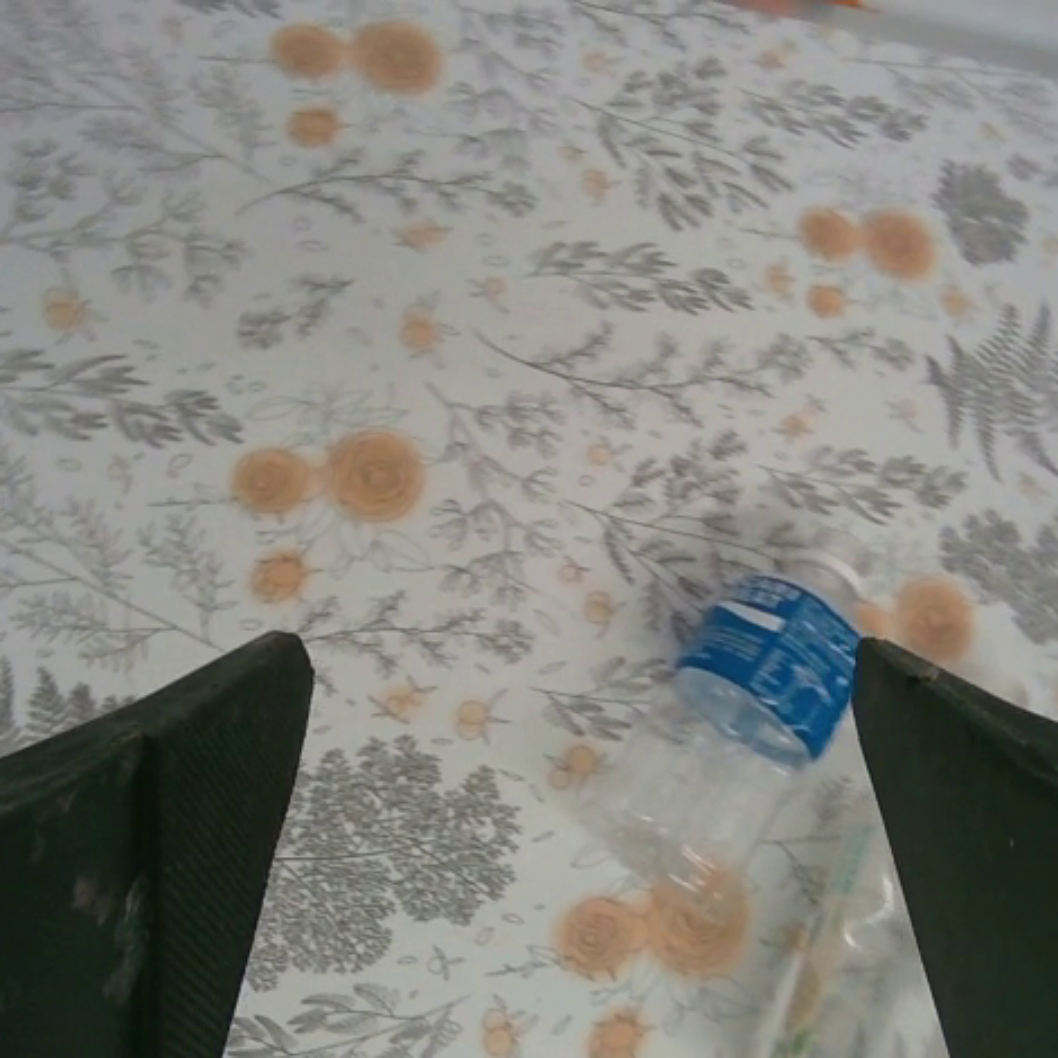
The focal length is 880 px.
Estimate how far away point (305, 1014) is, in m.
0.32
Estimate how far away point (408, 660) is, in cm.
35.0
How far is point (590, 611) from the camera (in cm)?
37.2
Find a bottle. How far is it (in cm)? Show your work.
Location: (692, 793)
Edge pixels: (644, 874), (854, 543)
Span in the image = sqrt((854 - 644)^2 + (874 - 543)^2) = 392 px
Actual span: about 17.6 cm
Depth = focal length * actual span / span in the image = 880 * 17.6 / 392 = 39.5 cm
